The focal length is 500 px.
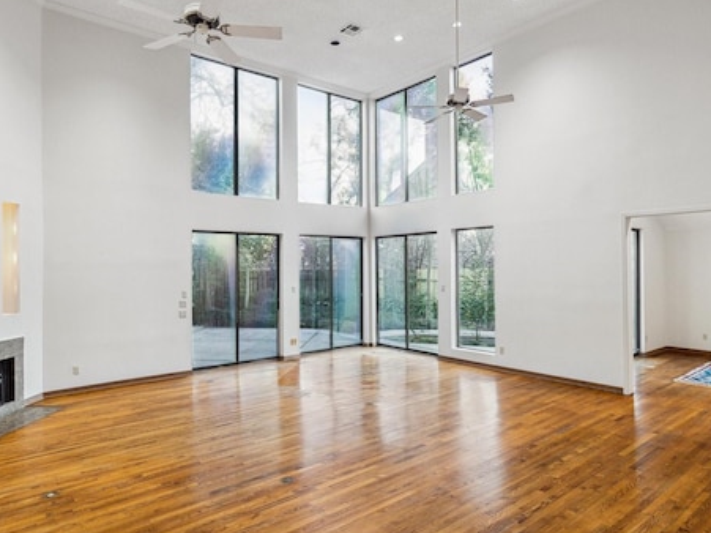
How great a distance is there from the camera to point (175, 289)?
7.49 metres

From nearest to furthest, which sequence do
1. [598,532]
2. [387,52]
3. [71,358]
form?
[598,532] → [71,358] → [387,52]

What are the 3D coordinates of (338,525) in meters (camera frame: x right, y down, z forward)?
(-0.12, 1.64, 3.13)

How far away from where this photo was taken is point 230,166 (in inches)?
328

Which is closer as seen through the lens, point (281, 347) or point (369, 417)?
point (369, 417)

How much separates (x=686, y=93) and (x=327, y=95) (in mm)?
6050

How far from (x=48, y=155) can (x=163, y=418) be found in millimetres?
3784

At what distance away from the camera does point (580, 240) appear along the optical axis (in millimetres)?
7029

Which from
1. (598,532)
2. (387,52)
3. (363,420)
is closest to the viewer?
(598,532)

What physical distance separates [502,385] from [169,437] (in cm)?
449

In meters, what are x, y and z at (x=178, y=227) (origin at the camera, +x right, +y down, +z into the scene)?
(-2.76, -0.60, 7.58)

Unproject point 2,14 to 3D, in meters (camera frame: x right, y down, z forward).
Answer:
(-4.10, -2.92, 5.53)

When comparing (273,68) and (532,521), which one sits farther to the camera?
(273,68)

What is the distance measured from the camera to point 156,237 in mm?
7309

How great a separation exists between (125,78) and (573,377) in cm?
761

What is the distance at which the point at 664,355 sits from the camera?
9.25 meters

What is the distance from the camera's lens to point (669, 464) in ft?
13.9

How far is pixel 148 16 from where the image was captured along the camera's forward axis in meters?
6.66

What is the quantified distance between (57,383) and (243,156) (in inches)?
179

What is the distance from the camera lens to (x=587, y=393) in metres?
6.65

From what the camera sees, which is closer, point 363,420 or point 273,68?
point 363,420

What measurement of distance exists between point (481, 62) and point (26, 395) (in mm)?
8329

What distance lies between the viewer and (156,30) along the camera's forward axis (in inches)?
282
